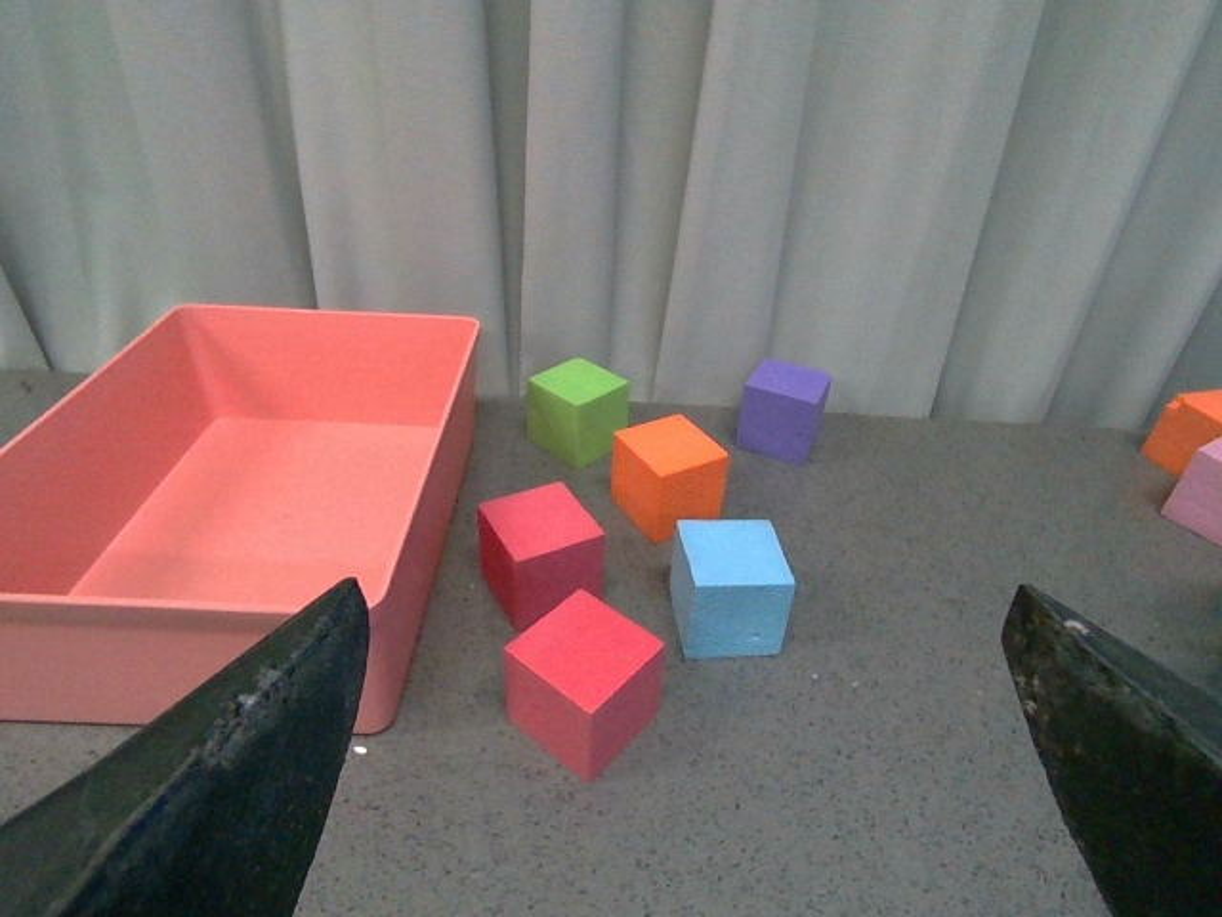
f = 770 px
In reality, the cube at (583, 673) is 8.0 cm wide.
